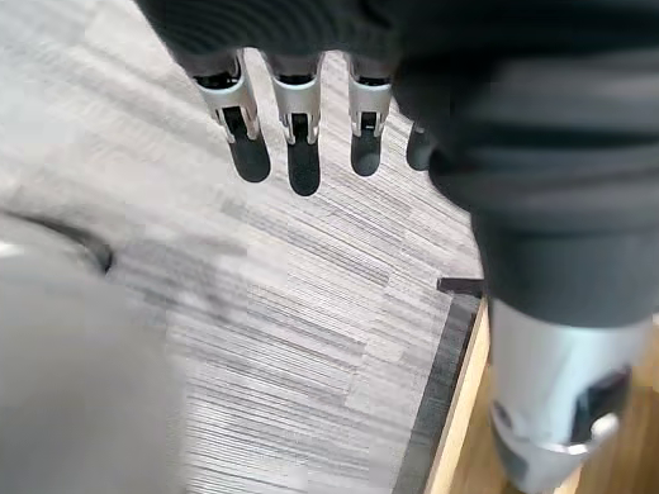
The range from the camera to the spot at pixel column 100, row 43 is 51.2 cm.
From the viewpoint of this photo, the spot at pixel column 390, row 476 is 65.3 cm away.
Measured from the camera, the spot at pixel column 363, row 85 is 14.7 cm away.
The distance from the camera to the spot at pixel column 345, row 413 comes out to 62.8 cm.
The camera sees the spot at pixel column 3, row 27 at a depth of 47.3 cm.
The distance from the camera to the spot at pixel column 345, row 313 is 63.4 cm.
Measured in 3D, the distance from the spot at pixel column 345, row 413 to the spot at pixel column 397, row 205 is 36.2 cm.
